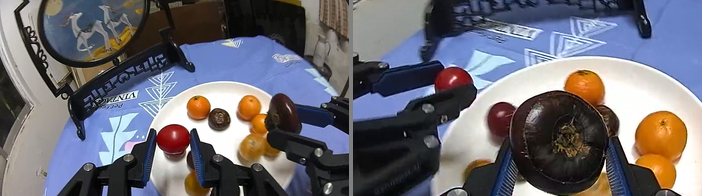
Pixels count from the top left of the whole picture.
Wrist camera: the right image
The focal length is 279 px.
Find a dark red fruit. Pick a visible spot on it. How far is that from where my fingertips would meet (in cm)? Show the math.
Where the fingertips would meet: at (564, 150), depth ≈ 12.9 cm
Dark red fruit: at (500, 119), depth ≈ 25.6 cm
Ahead = object depth - fingertip depth = 25.6 - 12.9 = 12.7 cm
Right of the fingertips ≈ -6.0 cm
Down from the fingertips ≈ 0.6 cm
Distance = √(ahead² + right² + down²) = √(12.7² + (-6.0)² + 0.6²) = 14.1 cm
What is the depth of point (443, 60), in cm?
43.3
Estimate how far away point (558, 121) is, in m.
0.109
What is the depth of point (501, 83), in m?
0.308
